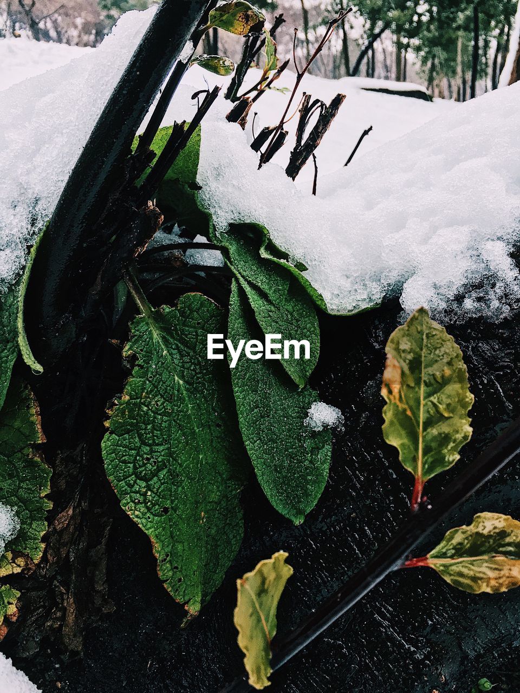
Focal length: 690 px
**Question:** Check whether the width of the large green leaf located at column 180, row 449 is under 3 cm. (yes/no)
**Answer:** no

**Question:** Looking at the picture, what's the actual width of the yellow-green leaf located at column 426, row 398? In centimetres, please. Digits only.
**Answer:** 2.8

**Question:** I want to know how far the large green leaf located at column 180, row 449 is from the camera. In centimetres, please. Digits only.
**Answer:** 31.1

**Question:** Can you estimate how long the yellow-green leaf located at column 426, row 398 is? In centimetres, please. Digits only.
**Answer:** 6.5

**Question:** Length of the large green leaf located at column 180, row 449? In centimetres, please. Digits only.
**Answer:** 13.9

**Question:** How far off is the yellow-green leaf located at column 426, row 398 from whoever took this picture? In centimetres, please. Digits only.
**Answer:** 22.6

